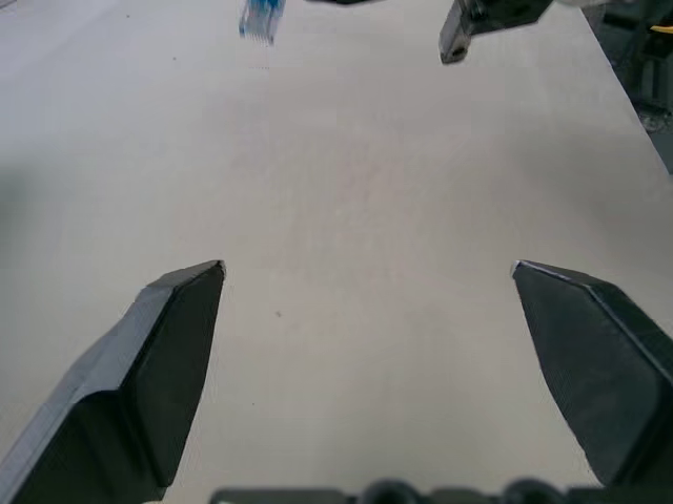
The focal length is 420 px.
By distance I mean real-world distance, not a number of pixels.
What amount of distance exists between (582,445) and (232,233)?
0.149 meters

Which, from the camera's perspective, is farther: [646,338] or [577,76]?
[577,76]

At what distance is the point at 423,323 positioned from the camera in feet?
0.488

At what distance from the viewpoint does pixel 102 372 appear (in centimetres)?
6.1

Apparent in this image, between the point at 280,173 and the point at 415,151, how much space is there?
2.93 inches

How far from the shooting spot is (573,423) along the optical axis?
7.8 cm

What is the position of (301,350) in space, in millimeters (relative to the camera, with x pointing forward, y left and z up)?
(141, 12, -33)

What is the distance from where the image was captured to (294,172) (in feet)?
0.696

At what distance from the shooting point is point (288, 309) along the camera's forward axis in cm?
15.7

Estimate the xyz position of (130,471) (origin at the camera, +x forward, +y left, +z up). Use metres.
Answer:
(0.065, 0.033, -0.035)

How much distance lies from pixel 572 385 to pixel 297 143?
0.603ft

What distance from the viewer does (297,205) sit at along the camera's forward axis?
0.649ft

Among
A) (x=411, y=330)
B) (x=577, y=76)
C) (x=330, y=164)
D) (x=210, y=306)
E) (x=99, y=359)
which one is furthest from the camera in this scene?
(x=577, y=76)

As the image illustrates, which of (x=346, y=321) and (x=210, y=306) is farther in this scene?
(x=346, y=321)

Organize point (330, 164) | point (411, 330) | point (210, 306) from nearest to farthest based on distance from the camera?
point (210, 306) < point (411, 330) < point (330, 164)

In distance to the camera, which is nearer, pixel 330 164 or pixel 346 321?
pixel 346 321

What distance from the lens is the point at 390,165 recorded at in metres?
0.218

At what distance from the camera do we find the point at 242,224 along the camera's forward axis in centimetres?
18.9

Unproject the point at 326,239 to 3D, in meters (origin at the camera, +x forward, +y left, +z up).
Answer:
(0.185, 0.004, 0.006)

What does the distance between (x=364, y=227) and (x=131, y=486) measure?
142mm

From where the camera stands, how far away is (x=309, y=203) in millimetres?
199

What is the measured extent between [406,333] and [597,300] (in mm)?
77

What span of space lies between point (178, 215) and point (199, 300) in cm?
11.7
